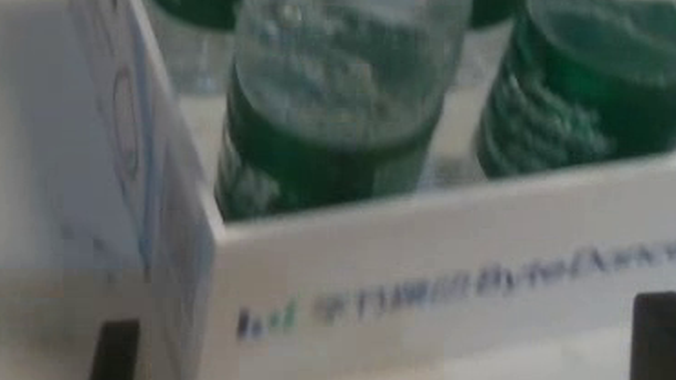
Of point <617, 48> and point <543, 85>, point <617, 48> is higher.
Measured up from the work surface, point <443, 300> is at 3.5 cm.
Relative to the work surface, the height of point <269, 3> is 12.8 cm.
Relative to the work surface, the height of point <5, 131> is 0.0 cm.
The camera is 29.4 cm above the work surface.
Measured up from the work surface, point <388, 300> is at 4.0 cm.
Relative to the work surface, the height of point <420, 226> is 7.2 cm.
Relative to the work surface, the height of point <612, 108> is 8.6 cm.
